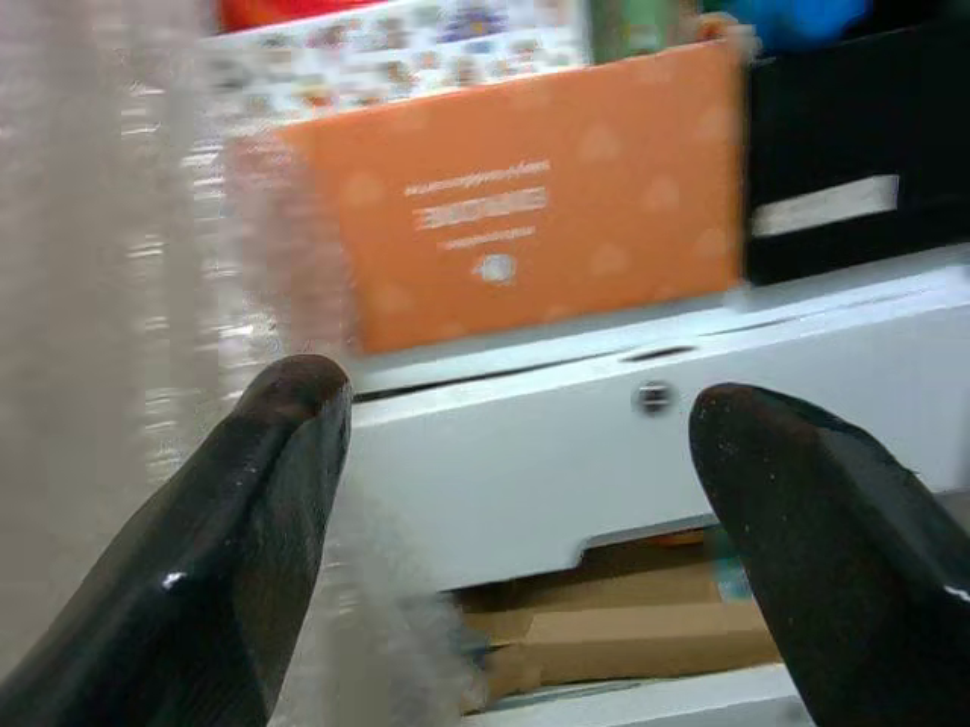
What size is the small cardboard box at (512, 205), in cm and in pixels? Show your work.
Real size: about 21.3 cm
Edge pixels: (342, 239), (739, 161)
Apparent size = sqrt((739 - 342)^2 + (239 - 161)^2) = 405 px
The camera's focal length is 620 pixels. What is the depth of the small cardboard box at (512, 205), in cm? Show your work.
Depth = focal length * real size / apparent size = 620 * 21.3 / 405 = 32.6 cm
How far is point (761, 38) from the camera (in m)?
0.30
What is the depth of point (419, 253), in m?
0.34
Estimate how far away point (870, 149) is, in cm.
31.9
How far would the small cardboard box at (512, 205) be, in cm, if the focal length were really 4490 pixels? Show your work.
Depth = focal length * real size / apparent size = 4490 * 21.3 / 405 = 236.1 cm
